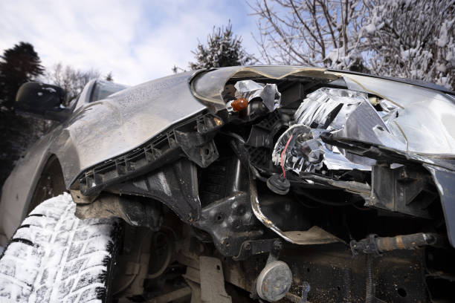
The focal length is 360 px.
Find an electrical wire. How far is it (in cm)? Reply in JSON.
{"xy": [282, 154], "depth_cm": 79.1}
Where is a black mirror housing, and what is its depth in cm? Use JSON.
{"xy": [42, 100], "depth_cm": 149.1}
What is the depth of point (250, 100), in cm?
77.6
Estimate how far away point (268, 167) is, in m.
0.838
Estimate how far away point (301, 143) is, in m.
0.770
